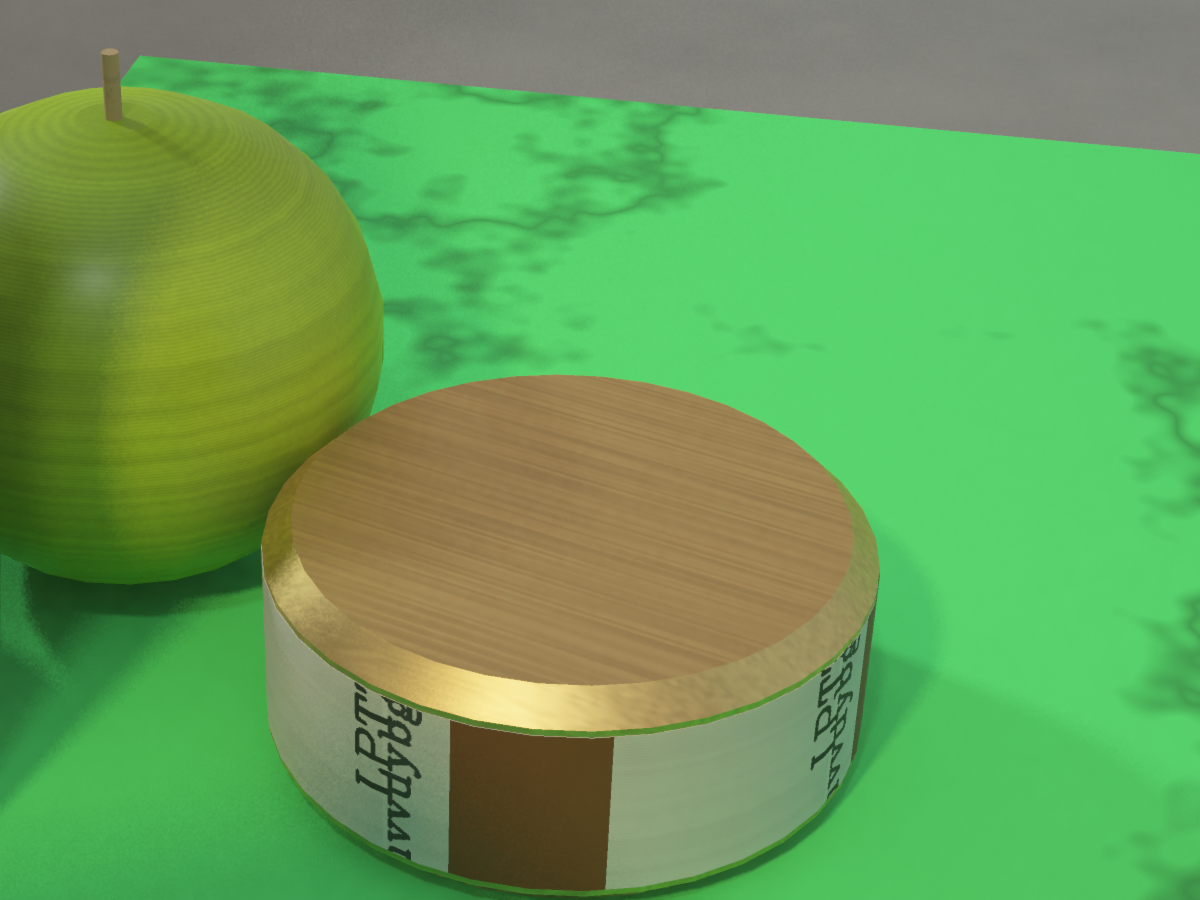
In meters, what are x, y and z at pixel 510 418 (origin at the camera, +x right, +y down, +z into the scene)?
(-0.013, -0.005, 0.358)

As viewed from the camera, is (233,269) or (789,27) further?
(789,27)

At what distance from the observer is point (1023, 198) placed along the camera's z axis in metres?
0.510

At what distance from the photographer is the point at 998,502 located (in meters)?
0.410

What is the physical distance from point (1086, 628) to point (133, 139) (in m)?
0.162

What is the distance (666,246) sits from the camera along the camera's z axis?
1.590ft

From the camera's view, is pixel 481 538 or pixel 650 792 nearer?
pixel 650 792

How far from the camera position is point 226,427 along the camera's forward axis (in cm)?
34.3

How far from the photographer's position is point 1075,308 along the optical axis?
0.470 metres

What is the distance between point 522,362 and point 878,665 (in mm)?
104

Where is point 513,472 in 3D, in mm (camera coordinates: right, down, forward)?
(-12, 3, 346)

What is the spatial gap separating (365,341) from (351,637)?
0.064 m

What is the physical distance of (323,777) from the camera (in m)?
0.326

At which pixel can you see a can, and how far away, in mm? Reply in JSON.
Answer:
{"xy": [567, 634], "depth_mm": 314}

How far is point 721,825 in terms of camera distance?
12.52 inches

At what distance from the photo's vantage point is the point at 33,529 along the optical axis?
350 millimetres

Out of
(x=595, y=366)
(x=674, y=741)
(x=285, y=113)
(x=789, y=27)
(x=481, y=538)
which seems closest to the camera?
(x=674, y=741)

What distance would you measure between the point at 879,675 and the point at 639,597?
6.1cm
